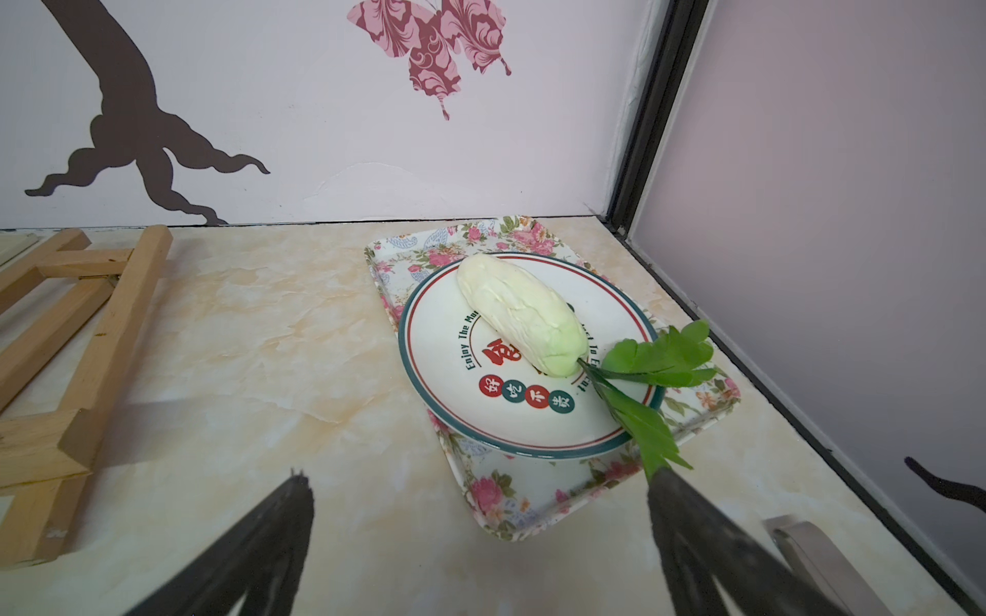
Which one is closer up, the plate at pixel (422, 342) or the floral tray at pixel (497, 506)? The floral tray.
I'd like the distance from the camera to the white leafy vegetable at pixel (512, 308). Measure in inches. 10.5 inches.
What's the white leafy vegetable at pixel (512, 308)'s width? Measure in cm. 5.2 centimeters.
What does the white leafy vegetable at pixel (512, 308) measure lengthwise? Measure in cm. 12.6 centimeters.
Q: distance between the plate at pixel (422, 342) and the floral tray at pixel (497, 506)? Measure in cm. 12.0 centimeters.
